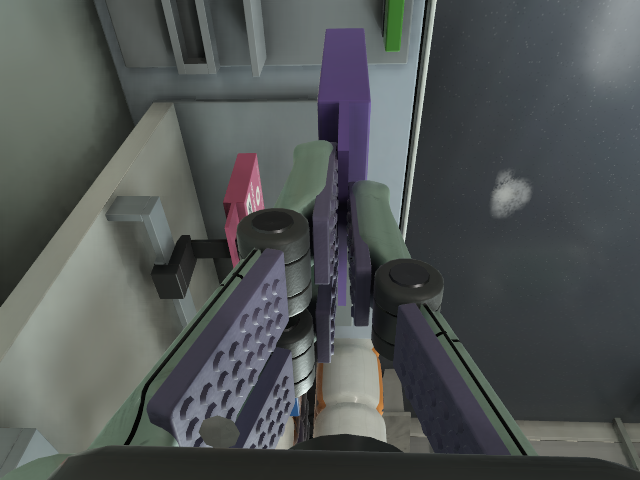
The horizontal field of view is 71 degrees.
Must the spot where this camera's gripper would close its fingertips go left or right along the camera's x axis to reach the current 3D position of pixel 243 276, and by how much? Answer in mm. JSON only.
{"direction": "left", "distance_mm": 20}

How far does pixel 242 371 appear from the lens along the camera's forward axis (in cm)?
7.2

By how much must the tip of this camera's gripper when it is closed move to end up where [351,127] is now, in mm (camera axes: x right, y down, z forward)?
(4, -36, 21)

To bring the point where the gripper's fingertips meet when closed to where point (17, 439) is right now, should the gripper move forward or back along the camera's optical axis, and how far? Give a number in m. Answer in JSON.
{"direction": "forward", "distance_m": 0.055}

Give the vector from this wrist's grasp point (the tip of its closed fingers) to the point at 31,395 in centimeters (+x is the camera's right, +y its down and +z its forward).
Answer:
(-15.7, 8.4, 10.1)

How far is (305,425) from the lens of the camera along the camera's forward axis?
39.27 inches

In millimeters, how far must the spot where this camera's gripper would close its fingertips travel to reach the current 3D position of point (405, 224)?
403

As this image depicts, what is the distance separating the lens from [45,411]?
0.802ft

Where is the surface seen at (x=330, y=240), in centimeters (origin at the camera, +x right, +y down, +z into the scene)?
(0.2, 0.0, 9.9)

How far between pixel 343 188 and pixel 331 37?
0.097 metres

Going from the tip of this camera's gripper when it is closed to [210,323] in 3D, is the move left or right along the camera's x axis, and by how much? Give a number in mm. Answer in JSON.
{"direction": "left", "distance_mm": 23}

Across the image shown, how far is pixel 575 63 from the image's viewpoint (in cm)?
116.9

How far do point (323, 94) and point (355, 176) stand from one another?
0.032 metres

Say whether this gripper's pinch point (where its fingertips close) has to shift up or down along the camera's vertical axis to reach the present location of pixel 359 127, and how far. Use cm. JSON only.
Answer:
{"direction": "up", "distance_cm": 3.6}

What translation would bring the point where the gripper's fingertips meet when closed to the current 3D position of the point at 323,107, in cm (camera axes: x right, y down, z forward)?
(-0.6, -4.2, 1.7)

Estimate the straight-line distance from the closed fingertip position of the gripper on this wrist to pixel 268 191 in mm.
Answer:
368

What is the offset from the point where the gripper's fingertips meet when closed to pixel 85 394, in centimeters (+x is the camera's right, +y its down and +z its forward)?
(-15.5, 10.0, 15.0)

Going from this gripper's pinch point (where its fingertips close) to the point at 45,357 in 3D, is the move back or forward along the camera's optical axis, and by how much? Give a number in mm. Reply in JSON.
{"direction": "forward", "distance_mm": 112}

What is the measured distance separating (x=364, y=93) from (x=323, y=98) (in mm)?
14

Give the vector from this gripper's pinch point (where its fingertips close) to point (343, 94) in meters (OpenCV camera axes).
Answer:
(0.001, -0.047, 0.019)
